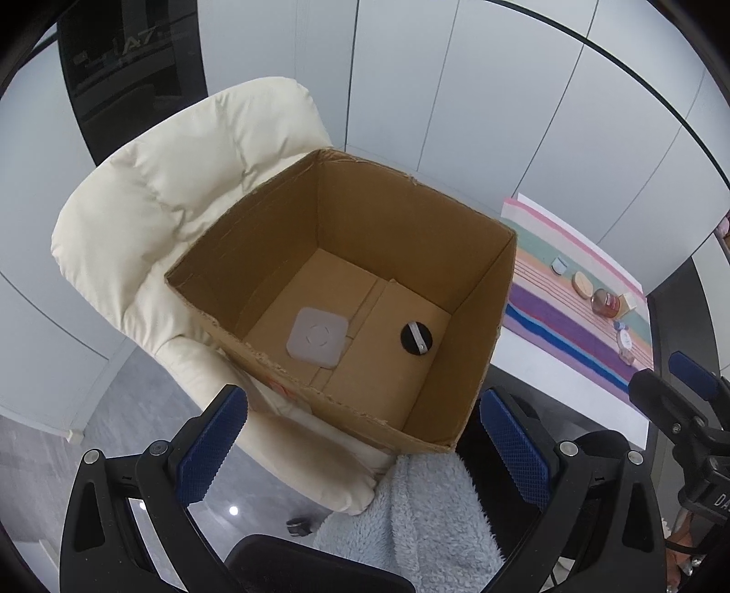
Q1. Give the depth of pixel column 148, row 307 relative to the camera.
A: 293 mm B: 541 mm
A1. A: 293 mm

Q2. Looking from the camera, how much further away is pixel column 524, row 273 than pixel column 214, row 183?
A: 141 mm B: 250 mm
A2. A: 141 mm

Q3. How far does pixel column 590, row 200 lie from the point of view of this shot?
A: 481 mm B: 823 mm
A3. B: 823 mm

